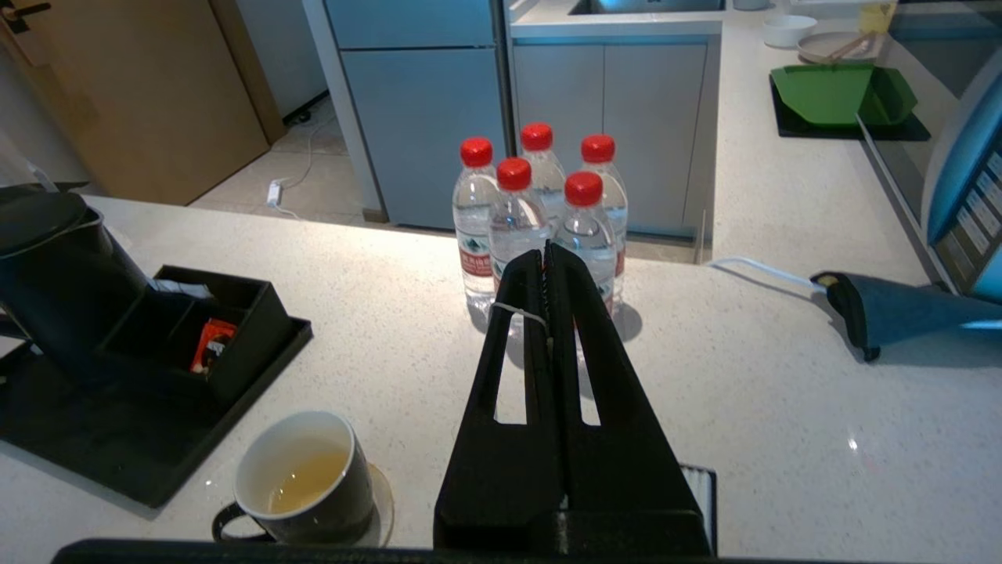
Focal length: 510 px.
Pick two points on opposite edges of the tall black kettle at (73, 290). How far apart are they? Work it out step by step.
Actual size ≈ 20.5 cm
Edge pixels: (73, 194), (73, 374)
Apparent size = 374 - 194 = 180 px
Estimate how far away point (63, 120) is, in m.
2.002
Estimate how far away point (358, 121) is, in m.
1.808
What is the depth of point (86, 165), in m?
2.094
